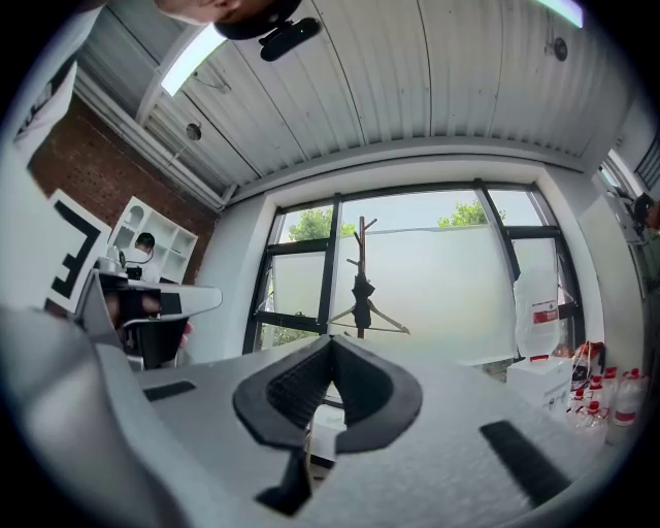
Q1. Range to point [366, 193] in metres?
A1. Roughly 1.73 m.

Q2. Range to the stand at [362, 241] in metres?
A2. Roughly 0.84 m.

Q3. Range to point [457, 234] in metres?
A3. Roughly 1.19 m.

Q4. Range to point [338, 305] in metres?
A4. Roughly 1.42 m.

